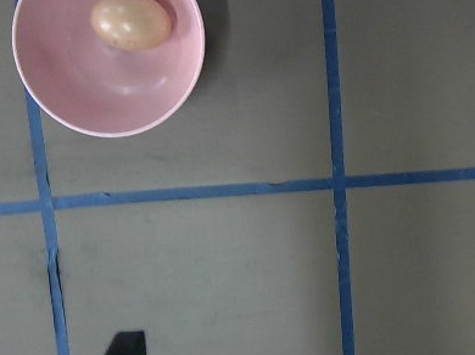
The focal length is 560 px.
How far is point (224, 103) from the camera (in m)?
0.45
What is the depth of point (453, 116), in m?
0.45
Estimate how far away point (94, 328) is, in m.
0.47
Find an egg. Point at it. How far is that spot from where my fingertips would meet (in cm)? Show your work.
Where the fingertips would meet: pixel (314, 343), depth ≈ 16.0 cm
Egg: pixel (130, 21), depth ≈ 40.7 cm
Forward = object depth − fingertip depth = 40.7 − 16.0 = 24.7 cm
Right of the fingertips ≈ -11.5 cm
Down from the fingertips ≈ -14.4 cm
Total distance = √(forward² + right² + down²) = √(24.7² + (-11.5)² + (-14.4)²) = 30.8 cm
